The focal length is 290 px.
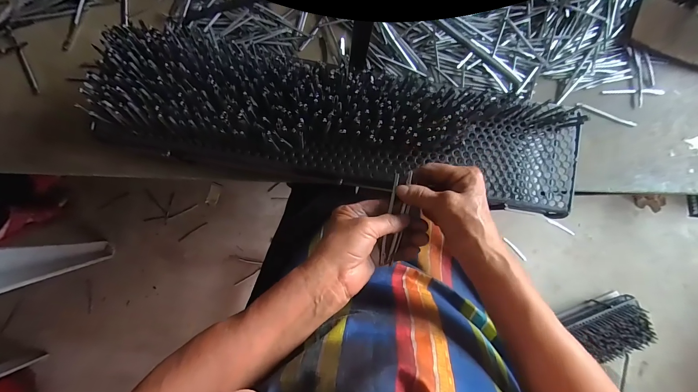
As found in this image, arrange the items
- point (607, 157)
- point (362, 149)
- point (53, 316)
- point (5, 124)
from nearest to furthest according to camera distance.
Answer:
1. point (362, 149)
2. point (5, 124)
3. point (607, 157)
4. point (53, 316)

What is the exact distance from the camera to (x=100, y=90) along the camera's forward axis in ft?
1.084

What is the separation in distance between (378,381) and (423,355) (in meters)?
0.051

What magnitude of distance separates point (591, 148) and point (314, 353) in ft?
1.752

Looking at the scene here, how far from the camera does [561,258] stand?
1.036 m

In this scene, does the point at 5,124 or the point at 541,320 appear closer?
the point at 541,320

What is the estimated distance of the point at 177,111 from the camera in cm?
33.5

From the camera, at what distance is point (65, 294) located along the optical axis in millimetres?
828

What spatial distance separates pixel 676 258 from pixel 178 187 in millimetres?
1746

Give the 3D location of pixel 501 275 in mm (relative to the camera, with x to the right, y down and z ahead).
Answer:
(144, 75, 278)

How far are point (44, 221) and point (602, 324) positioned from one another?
168.2 cm

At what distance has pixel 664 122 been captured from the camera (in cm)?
49.9

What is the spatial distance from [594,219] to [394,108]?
108.2 cm

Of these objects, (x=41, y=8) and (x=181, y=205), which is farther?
(x=181, y=205)

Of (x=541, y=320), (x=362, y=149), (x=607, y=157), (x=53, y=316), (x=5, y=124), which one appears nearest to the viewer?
(x=541, y=320)

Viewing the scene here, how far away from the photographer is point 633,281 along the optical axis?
103.0 centimetres

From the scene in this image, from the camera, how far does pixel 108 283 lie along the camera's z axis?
0.883 meters

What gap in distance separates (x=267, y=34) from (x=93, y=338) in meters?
1.031

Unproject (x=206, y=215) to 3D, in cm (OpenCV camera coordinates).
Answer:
(-45.6, 6.3, 94.3)

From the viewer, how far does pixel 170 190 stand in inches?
36.87

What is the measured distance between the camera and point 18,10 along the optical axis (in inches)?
17.74

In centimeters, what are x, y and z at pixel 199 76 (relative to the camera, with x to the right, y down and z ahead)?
(-17.1, -13.6, 33.7)

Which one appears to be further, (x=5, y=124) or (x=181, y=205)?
(x=181, y=205)
